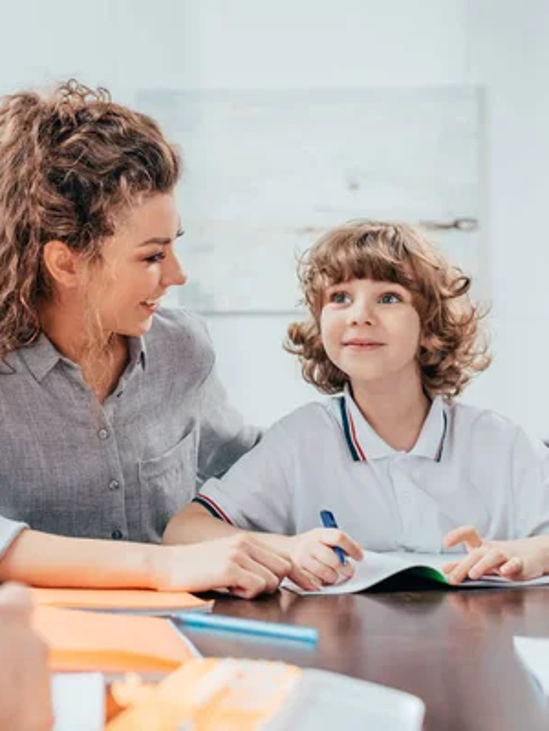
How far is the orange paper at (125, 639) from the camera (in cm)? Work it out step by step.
Edges: (43, 639), (191, 643)
Real size parallel to the image plane ≈ 10.8 cm
Apparent size = √((191 - 43)² + (643 - 639)²) = 148 px
Focal length ≈ 1040 px
Distance = focal length · real size / apparent size = 1040 · 10.8 / 148 = 75.9 cm
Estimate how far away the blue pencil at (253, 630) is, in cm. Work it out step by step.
Edges: (170, 616), (318, 637)
Real size parallel to the image plane ≈ 12.3 cm
Apparent size = √((318 - 170)² + (637 - 616)²) = 149 px
Distance = focal length · real size / apparent size = 1040 · 12.3 / 149 = 85.9 cm
